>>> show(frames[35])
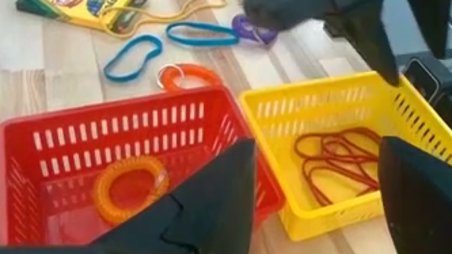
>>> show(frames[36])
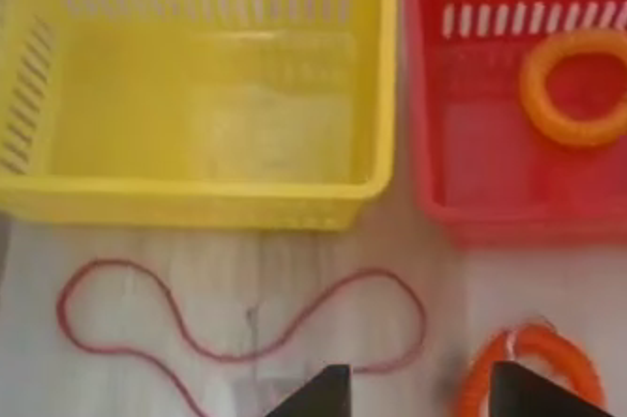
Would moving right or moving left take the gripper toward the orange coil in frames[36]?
right

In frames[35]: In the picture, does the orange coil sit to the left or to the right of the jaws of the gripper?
left

